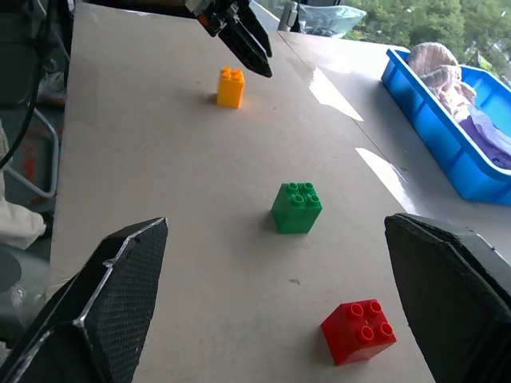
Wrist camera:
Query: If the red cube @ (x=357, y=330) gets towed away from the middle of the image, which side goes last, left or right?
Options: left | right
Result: left
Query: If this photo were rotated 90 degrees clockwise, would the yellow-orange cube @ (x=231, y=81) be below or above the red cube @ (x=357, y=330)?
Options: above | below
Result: above
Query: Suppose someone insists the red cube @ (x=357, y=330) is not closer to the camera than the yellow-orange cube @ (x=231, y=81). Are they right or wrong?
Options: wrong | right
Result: wrong
